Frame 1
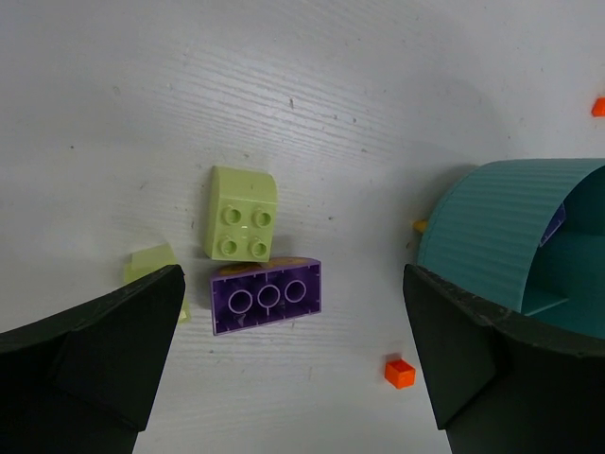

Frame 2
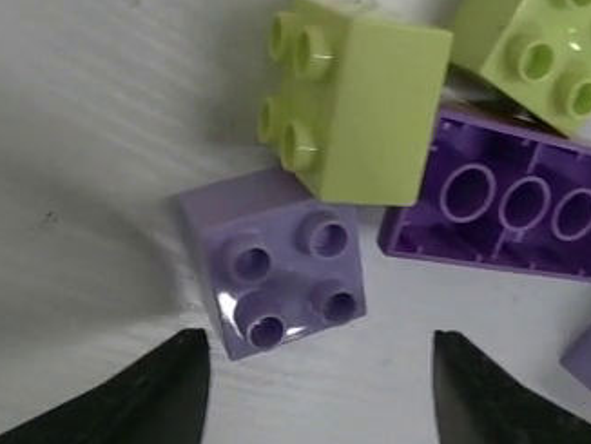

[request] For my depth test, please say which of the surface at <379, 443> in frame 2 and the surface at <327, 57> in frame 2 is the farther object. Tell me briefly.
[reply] The surface at <379, 443> in frame 2 is more distant.
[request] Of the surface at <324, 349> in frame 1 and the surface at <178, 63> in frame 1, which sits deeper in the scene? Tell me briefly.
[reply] The surface at <324, 349> in frame 1 is more distant.
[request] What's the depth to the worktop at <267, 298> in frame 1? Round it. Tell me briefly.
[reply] Approximately 21 centimeters.
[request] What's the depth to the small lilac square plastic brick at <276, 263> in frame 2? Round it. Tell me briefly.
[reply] Roughly 14 centimeters from the viewpoint.
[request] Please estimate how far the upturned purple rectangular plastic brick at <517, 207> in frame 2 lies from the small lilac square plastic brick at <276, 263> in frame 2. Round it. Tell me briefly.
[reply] I'd say 6 centimeters.
